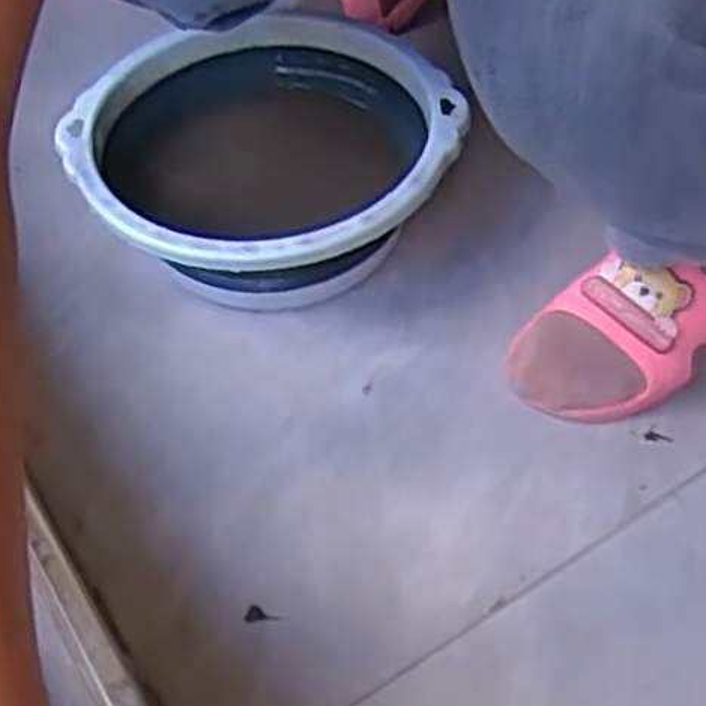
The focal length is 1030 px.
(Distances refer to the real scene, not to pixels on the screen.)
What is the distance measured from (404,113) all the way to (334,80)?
0.053 m

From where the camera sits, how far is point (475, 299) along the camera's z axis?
664mm

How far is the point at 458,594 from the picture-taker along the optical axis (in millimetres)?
534

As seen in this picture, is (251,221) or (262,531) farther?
(251,221)

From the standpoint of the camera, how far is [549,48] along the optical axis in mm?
312

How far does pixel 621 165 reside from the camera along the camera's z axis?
0.347m

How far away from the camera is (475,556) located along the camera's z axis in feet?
1.797

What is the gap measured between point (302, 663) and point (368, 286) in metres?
0.263

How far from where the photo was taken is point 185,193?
738 millimetres

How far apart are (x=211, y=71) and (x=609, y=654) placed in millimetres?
473

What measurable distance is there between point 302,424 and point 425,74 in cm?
24.4

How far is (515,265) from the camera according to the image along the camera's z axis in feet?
2.237

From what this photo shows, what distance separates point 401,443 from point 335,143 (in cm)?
25.3

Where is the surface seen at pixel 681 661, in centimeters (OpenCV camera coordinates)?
(16.2, 15.2, 50.4)

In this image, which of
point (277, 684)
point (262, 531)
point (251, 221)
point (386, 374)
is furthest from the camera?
point (251, 221)

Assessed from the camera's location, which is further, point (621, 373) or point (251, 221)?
point (251, 221)

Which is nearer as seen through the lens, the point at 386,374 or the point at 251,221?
the point at 386,374

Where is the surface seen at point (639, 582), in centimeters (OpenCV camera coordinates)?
(14.9, 11.9, 53.3)

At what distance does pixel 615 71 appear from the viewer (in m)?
0.307

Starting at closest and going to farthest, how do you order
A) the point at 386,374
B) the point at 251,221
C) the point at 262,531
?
the point at 262,531 < the point at 386,374 < the point at 251,221

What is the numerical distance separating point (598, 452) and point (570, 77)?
0.317 metres

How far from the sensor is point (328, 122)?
739mm

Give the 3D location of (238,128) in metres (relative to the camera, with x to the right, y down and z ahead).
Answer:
(-0.082, -0.160, 0.741)
